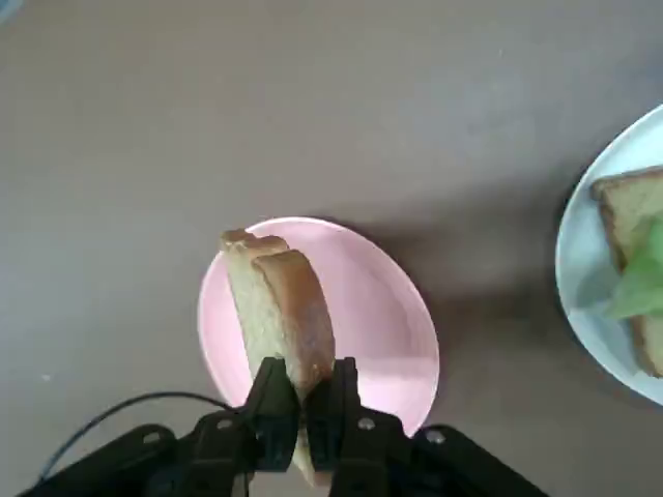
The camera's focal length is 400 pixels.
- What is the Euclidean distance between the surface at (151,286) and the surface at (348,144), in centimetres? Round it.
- about 24cm
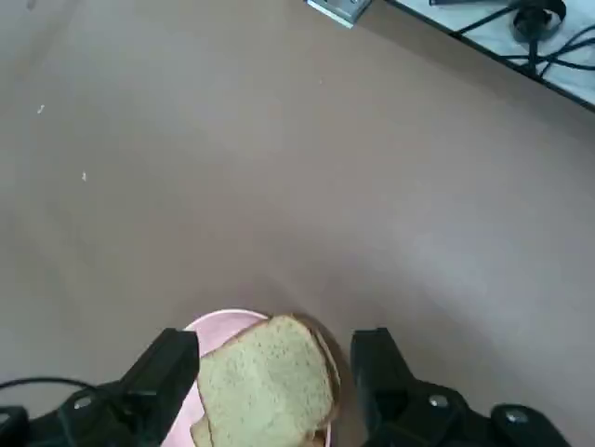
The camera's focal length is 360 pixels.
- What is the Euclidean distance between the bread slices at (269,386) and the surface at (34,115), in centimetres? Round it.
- about 59cm
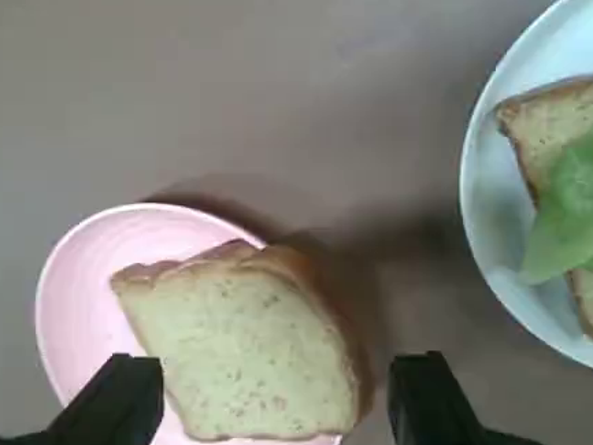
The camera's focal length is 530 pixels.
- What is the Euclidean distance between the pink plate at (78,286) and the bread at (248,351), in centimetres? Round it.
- about 13cm
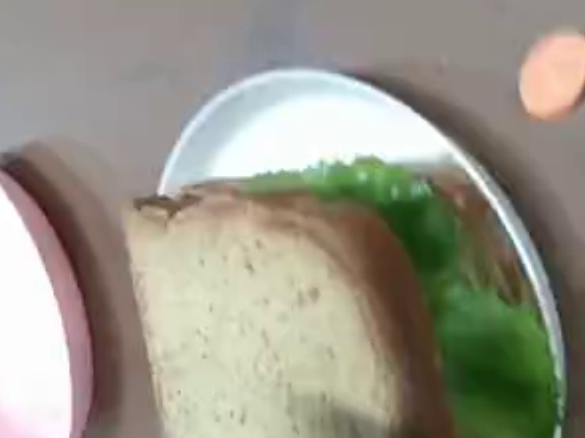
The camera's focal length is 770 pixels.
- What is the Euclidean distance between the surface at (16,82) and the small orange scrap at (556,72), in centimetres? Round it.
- about 32cm
